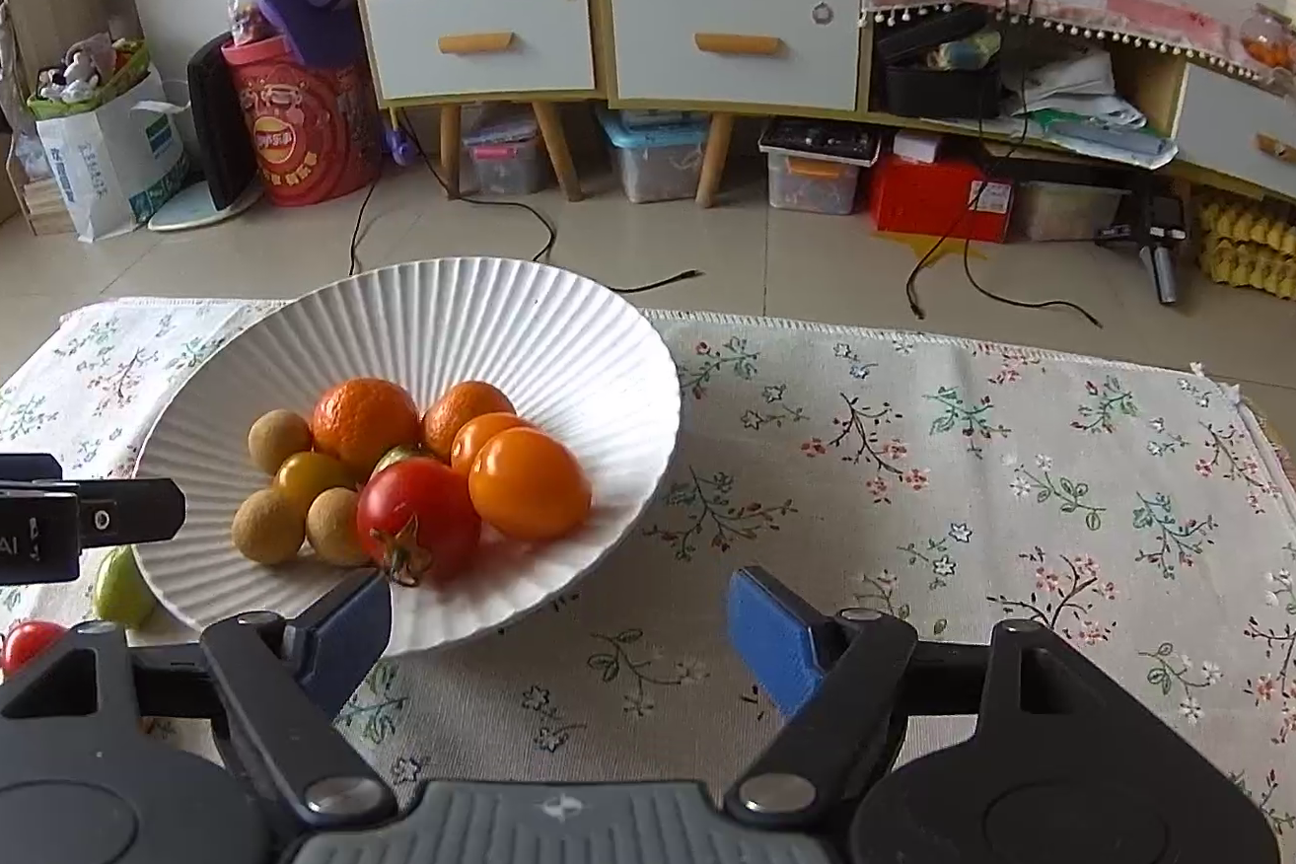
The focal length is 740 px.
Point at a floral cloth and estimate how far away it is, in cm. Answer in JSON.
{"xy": [946, 485], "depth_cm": 26.2}
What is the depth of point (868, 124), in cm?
101.0
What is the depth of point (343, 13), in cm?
110.1
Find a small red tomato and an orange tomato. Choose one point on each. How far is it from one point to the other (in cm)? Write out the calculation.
Small red tomato: pixel (419, 525), depth ≈ 20.6 cm
Orange tomato: pixel (529, 489), depth ≈ 20.7 cm
Difference in the image plane ≈ 3.3 cm
Depth difference = 20.7 - 20.6 = 0.1 cm
Distance = √(difference in the image plane² + depth difference²) = √(3.3² + 0.1²) = 3.3 cm
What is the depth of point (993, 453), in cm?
26.9
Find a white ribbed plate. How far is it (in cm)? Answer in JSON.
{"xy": [573, 356], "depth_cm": 29.3}
